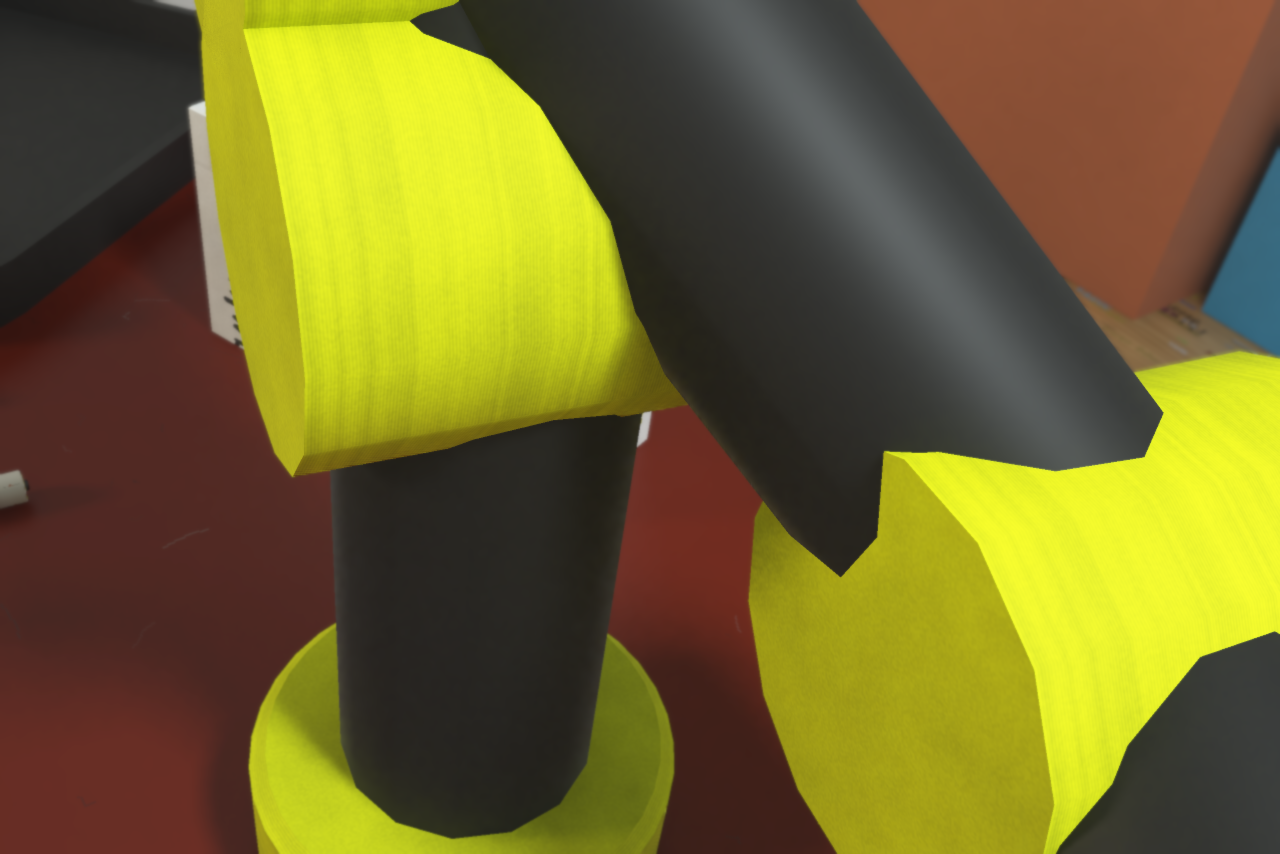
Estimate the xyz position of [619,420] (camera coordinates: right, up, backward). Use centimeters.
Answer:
(-0.4, 0.1, -23.9)

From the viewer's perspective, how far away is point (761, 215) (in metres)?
0.186

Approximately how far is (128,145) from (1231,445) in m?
0.532

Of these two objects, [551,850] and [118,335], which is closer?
[551,850]

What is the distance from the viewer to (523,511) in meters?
0.237

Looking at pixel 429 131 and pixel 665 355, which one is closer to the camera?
pixel 429 131

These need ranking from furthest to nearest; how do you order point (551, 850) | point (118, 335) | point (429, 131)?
1. point (118, 335)
2. point (551, 850)
3. point (429, 131)

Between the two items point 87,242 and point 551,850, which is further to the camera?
point 87,242

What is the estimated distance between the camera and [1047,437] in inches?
7.43

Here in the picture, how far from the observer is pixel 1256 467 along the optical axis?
19.5 cm

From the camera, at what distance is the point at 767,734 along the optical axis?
379 mm

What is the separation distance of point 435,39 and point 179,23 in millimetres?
542

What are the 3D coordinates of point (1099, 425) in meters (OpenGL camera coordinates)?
(0.069, 0.000, -0.192)

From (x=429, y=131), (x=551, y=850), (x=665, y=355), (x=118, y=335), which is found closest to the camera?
(x=429, y=131)

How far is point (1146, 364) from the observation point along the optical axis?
6.447 ft

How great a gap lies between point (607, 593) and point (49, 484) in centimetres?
23.8

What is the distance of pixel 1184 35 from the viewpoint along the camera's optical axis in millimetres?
1844

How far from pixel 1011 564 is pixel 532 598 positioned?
0.108 meters

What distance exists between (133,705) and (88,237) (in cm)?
23.6

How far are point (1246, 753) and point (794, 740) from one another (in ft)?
0.277

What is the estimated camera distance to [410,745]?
0.282 m

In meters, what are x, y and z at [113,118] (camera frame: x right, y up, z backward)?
(-0.252, 0.148, -0.612)

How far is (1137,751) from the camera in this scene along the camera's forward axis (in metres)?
0.172
